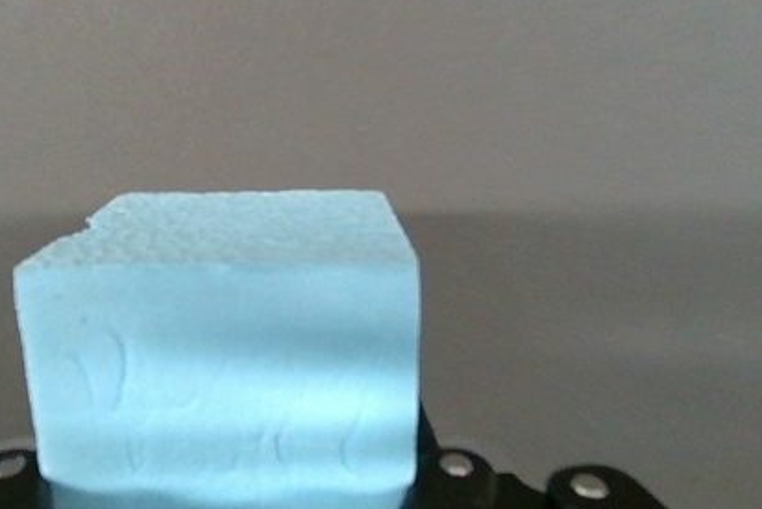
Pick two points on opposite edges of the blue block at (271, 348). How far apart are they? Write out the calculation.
Real size: about 5.7 cm
Opposite edges: (25, 352), (417, 346)
Size in pixels = sqrt((417 - 25)^2 + (352 - 346)^2) = 392 px
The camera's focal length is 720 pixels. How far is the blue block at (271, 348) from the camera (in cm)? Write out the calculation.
Distance from the camera = focal length * real size / size in pixels = 720 * 5.7 / 392 = 10.5 cm
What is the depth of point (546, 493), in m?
0.106
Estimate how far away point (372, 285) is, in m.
0.101
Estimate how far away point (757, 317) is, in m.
0.237
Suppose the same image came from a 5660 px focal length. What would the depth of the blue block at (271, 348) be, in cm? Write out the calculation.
Distance from the camera = focal length * real size / size in pixels = 5660 * 5.7 / 392 = 82.3 cm
